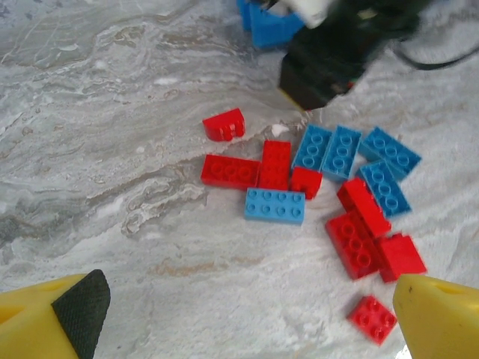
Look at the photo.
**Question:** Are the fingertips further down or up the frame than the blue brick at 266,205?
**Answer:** The fingertips are further down in the frame.

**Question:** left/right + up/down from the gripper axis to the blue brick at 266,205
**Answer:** The alignment correction needed for the blue brick at 266,205 in the tool frame is 22 millimeters to the right and 89 millimeters down.

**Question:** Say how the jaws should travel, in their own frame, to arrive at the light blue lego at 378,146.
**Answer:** You'd move 155 millimeters to the right, 41 millimeters down and 262 millimeters forward.

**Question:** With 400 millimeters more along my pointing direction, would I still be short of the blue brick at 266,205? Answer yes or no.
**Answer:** no

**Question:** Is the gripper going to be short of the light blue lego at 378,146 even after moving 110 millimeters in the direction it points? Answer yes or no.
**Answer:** yes

